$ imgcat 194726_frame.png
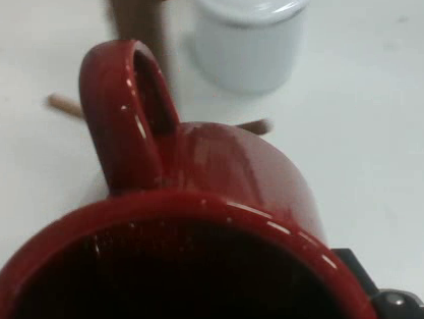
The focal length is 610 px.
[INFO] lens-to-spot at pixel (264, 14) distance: 0.50 meters
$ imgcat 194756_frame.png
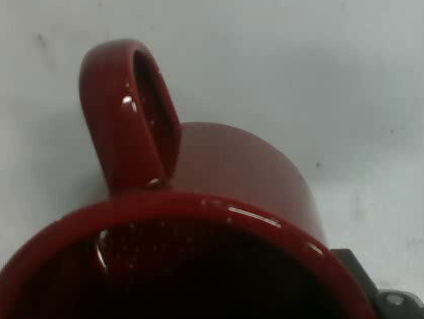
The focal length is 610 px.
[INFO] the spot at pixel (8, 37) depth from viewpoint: 0.25 meters
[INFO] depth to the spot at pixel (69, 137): 0.25 meters
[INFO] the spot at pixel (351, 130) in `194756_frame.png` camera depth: 0.24 meters
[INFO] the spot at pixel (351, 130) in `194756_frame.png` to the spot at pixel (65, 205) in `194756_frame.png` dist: 0.12 meters
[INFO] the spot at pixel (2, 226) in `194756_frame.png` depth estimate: 0.26 meters
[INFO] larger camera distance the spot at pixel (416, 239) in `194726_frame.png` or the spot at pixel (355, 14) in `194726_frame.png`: the spot at pixel (355, 14) in `194726_frame.png`
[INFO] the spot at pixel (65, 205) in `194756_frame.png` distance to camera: 0.26 meters
